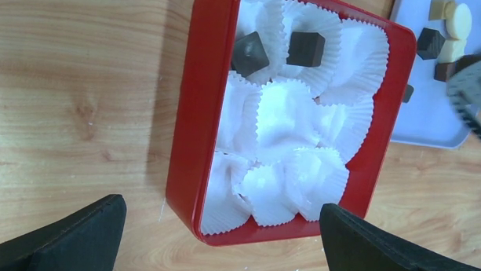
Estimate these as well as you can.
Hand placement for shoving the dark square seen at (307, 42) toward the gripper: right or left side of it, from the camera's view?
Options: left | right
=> right
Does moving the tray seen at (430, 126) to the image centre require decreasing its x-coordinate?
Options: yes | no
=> yes
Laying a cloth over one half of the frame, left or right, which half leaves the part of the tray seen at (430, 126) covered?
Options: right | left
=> right
